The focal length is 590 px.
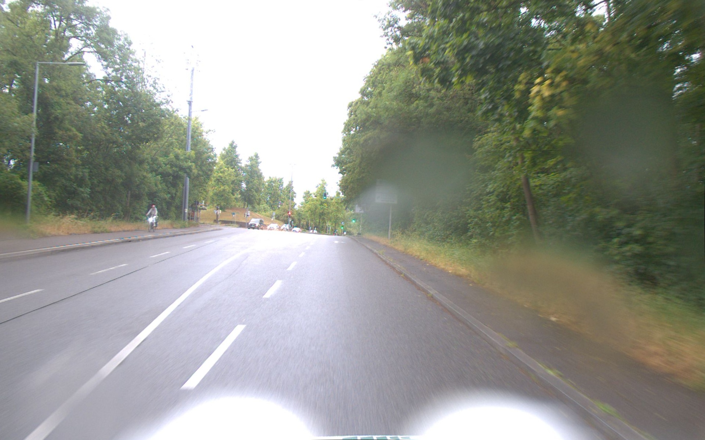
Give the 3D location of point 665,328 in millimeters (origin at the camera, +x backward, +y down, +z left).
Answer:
(-6344, 1148, -3290)

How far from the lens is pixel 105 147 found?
4633cm

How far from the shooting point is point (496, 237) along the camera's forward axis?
20.2 metres

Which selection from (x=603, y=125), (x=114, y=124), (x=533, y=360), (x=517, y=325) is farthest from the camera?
(x=114, y=124)

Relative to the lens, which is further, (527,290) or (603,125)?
(603,125)

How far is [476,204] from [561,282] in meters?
11.5

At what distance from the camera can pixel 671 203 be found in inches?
356

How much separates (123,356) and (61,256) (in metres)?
15.1

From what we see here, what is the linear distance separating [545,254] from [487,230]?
597 centimetres

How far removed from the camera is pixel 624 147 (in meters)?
15.3

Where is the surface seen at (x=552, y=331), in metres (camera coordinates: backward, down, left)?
(-7.68, 1.42, -2.51)

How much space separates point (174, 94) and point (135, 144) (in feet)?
22.4

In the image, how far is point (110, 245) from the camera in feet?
82.9

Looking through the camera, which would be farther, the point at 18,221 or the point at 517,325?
the point at 18,221

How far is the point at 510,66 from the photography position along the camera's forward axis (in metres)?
9.98

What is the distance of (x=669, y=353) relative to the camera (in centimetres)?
613

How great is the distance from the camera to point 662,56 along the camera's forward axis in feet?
29.5

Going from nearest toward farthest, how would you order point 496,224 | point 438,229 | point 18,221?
point 496,224
point 438,229
point 18,221

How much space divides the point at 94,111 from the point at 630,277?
3426 cm

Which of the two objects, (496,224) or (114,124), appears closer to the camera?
(496,224)

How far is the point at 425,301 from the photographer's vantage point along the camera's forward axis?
10964 mm

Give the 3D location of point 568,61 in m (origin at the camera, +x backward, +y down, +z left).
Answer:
(-7.94, -1.98, -2.82)

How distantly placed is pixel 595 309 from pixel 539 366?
8.53 feet
